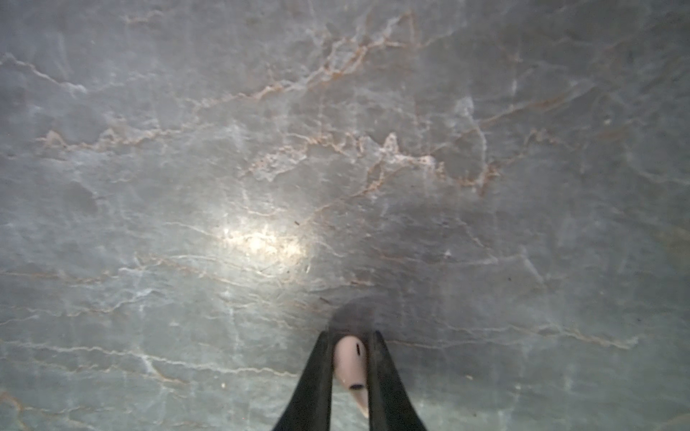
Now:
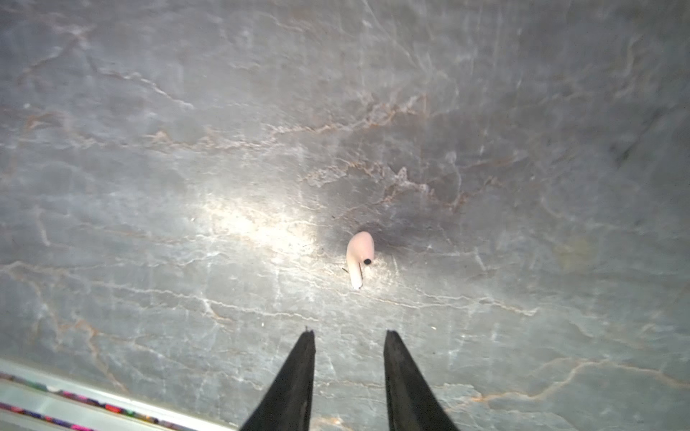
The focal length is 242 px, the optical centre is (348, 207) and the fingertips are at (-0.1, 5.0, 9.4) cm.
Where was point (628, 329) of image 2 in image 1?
out of view
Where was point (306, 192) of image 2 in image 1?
[253, 191]
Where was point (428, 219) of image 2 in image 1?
[440, 210]
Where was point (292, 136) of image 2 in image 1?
[222, 110]
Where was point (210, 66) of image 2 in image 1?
[98, 26]
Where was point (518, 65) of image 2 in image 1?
out of view
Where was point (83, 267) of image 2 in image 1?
out of view
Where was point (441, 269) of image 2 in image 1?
[470, 286]
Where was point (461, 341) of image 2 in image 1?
[516, 395]
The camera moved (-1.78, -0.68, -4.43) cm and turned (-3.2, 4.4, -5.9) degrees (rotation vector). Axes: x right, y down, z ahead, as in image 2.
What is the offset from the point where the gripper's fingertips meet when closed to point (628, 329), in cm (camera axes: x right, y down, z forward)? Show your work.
Same point in image 1: out of view, so can't triangulate
Depth by eye ≈ 14.2 cm
Right of the camera ≈ 16.5 cm
Down from the camera ≈ 6.8 cm
Offset = (right, down, depth) - fingertips = (16.5, 6.8, 14.2) - (-0.1, 5.0, 9.4) = (16.6, 1.8, 4.8) cm
Between the fingers? no
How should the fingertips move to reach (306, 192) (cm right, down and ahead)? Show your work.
Same point in image 1: (253, 191)
Lens distortion: small
With the camera's turn undone = (253, 191) rotated by (3.2, -4.4, 5.9) degrees = (233, 166)
Shift in x = 233 - 306 = -73 px
Pixels from centre = 233 - 348 = -115 px
Depth = (focal length * move right - pixels from centre * move ahead) / shift = (242 * (-1.78) - (-115) * (-4.43)) / (-73) = (-430.76 - 509.45) / (-73) = -940.21 / (-73) = 12.9 cm
Right of the camera = (x - centre x) * depth / focal length = (306 - 348) * 12.9 / 242 = -2.2 cm
Down from the camera = (y - centre y) * depth / focal length = (192 - 207) * 12.9 / 242 = -0.8 cm
Offset = (right, down, depth) - fingertips = (-2.2, -0.8, 12.9) - (-0.1, 5.0, 9.4) = (-2.1, -5.8, 3.5) cm
Between the fingers? no
